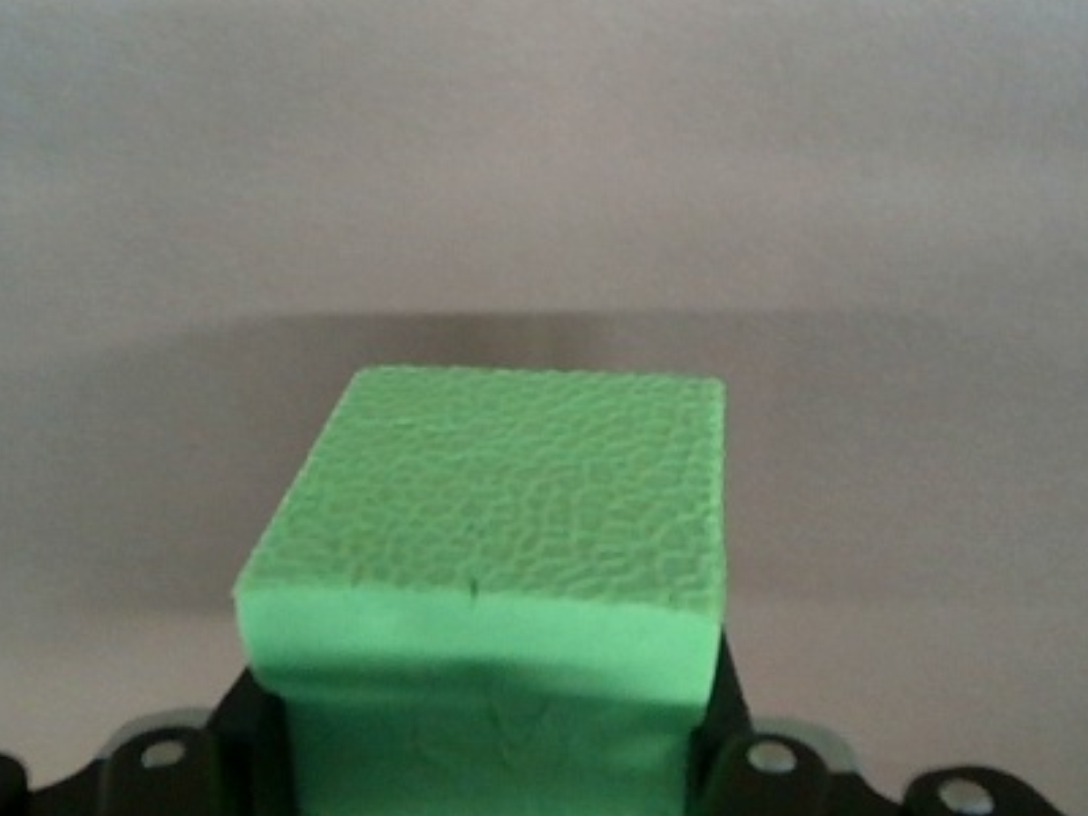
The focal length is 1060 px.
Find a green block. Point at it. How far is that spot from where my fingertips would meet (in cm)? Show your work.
Where the fingertips would meet: at (499, 695), depth: about 16.4 cm
Green block: at (482, 591), depth: about 12.1 cm
Ahead = object depth - fingertip depth = 12.1 - 16.4 = -4.3 cm
Right of the fingertips: about 0.1 cm
Down from the fingertips: about -2.8 cm
Total distance = sqrt(ahead^2 + right^2 + down^2) = sqrt((-4.3)^2 + 0.1^2 + (-2.8)^2) = 5.1 cm
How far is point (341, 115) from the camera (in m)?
0.21
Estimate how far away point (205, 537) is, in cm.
23.7
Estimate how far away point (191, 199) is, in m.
0.21
